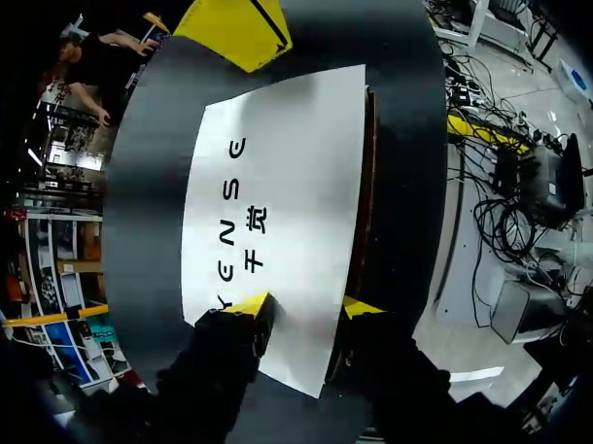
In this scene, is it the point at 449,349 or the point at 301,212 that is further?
the point at 449,349

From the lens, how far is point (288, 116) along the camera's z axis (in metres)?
0.106

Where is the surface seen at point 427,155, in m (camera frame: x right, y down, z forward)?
(0.096, -0.049, 0.123)

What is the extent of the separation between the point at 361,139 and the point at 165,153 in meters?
0.266

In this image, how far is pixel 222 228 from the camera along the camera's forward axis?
127mm

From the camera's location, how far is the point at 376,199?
137 mm

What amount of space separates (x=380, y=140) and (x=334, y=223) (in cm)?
9.0

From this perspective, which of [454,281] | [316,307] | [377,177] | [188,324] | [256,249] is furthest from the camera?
[454,281]

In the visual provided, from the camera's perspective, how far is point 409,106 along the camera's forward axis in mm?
124

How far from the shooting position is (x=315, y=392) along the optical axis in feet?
0.299

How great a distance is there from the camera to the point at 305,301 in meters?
0.094

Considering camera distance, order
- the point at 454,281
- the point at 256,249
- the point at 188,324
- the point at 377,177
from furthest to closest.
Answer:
the point at 454,281 > the point at 188,324 > the point at 377,177 > the point at 256,249

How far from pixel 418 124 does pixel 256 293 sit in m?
0.163

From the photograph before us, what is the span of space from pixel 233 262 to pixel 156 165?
0.771ft

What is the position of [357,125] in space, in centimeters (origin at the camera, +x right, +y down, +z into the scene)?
(2.8, -4.5, 8.5)

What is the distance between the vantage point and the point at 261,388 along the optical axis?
0.559 feet

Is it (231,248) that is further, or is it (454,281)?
(454,281)

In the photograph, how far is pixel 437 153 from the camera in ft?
0.393

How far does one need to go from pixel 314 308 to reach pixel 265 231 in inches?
1.84

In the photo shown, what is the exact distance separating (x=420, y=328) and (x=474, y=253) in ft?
1.390

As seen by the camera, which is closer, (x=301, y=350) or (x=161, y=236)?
(x=301, y=350)

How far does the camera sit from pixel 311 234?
94 millimetres

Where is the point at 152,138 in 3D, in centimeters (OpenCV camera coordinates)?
(-24.0, -13.7, 25.7)
